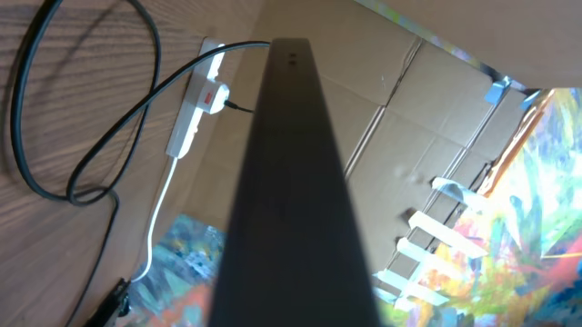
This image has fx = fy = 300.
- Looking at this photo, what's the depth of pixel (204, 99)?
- About 45.9 cm.
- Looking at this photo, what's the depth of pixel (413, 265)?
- About 109.3 cm.
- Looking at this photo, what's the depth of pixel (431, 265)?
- About 109.6 cm.
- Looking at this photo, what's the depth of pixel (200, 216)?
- About 100.6 cm.
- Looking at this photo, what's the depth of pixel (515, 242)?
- About 107.9 cm.
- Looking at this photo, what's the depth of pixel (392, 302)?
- About 114.3 cm.
